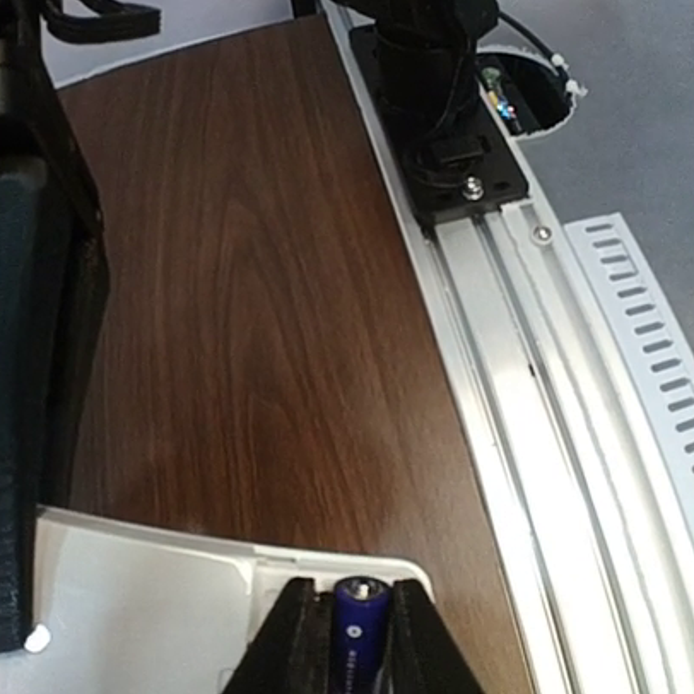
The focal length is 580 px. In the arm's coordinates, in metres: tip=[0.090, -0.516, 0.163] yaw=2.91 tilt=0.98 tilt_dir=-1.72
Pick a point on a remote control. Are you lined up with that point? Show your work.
Remote control: pixel (129, 604)
Spot straight below the gripper: (354, 602)
Error right in the picture ≈ -0.036 m
Error up in the picture ≈ -0.003 m
Picture right, in the arm's axes = (cos(yaw), sin(yaw)) = (cos(2.91), sin(2.91)) = (-0.973, 0.230)
Picture up, in the arm's axes = (-sin(yaw), cos(yaw)) = (-0.230, -0.973)
Move = error right × picture right + error up × picture up = -0.036 × (-0.973, 0.230) + (-0.003) × (-0.230, -0.973) = (0.036, -0.005) m
Target = tip + move = (0.090, -0.516) + (0.036, -0.005) = (0.126, -0.521) m
Length of the move = √(0.036² + (-0.005)²) = 0.036 m
Lined up (within 0.02 m)? 0.036 ≥ 0.02, so no
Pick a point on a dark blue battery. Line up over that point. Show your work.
Dark blue battery: pixel (359, 629)
Spot straight below the gripper: (354, 602)
Error right in the picture ≈ 0.001 m
Error up in the picture ≈ -0.005 m
Picture right, in the arm's axes = (cos(yaw), sin(yaw)) = (cos(2.91), sin(2.91)) = (-0.973, 0.230)
Picture up, in the arm's axes = (-sin(yaw), cos(yaw)) = (-0.230, -0.973)
Move = error right × picture right + error up × picture up = 0.001 × (-0.973, 0.230) + (-0.005) × (-0.230, -0.973) = (0.000, 0.005) m
Target = tip + move = (0.090, -0.516) + (0.000, 0.005) = (0.090, -0.511) m
Length of the move = √(0.000² + 0.005²) = 0.005 m
Already lined up (within 0.02 m)? 0.005 < 0.02, so yes
